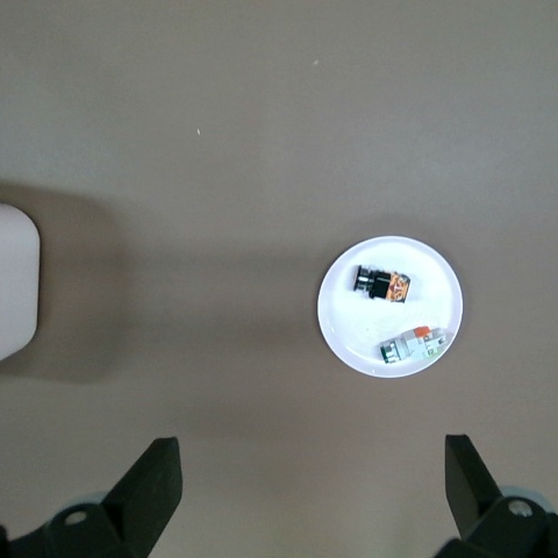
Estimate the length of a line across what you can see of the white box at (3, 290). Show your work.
Physical size ≈ 18.1 cm
Edge pixels: (3, 204), (3, 358)
Size in the image = 358 - 204 = 154 px
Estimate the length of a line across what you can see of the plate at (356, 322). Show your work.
Physical size ≈ 18.0 cm
Edge pixels: (339, 358), (441, 256)
Size in the image = √((441 - 339)² + (358 - 256)²) = 144 px
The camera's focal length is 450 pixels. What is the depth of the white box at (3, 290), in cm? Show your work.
Distance from the camera = focal length × physical size / size in the image = 450 × 18.1 / 154 = 52.9 cm
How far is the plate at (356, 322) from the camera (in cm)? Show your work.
Distance from the camera = focal length × physical size / size in the image = 450 × 18.0 / 144 = 56.2 cm
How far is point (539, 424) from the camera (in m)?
0.59
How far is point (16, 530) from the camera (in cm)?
64.2
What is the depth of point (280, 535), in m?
0.63
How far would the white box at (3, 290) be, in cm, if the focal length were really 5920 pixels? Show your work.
Distance from the camera = focal length × physical size / size in the image = 5920 × 18.1 / 154 = 695.8 cm
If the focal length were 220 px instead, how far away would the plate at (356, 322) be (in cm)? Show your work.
Distance from the camera = focal length × physical size / size in the image = 220 × 18.0 / 144 = 27.5 cm
